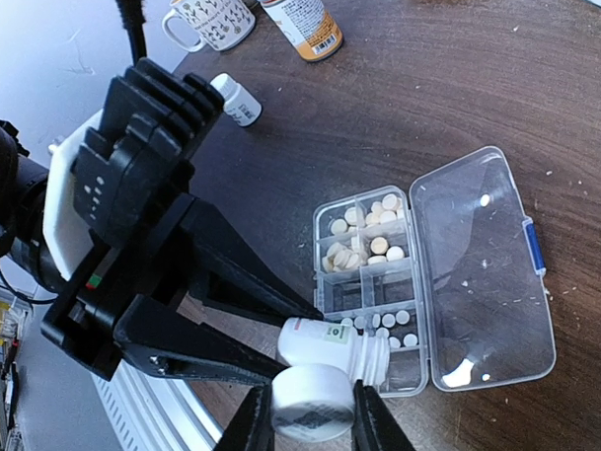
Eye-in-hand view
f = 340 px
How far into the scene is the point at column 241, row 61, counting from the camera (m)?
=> Roughly 0.436m
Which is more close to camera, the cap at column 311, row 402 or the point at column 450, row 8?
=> The cap at column 311, row 402
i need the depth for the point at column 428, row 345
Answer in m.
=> Roughly 0.164m
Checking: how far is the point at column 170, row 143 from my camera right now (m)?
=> Roughly 0.063m
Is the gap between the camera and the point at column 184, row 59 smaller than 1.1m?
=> Yep
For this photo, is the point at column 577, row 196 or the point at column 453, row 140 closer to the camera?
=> The point at column 577, row 196
